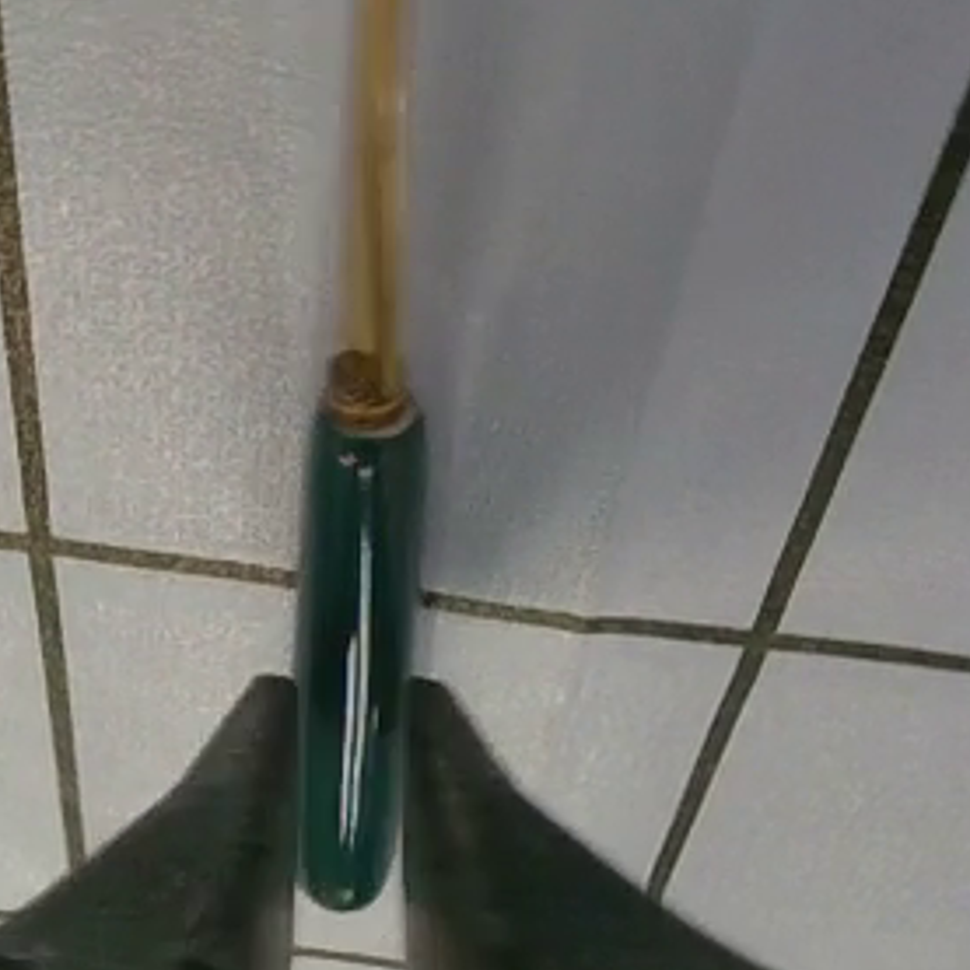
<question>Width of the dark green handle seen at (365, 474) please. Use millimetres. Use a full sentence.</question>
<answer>From the image, the width of the dark green handle seen at (365, 474) is estimated at 12 mm.</answer>
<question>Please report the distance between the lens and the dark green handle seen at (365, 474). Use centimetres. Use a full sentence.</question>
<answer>In this image, the depth of the dark green handle seen at (365, 474) is roughly 13.6 cm.</answer>
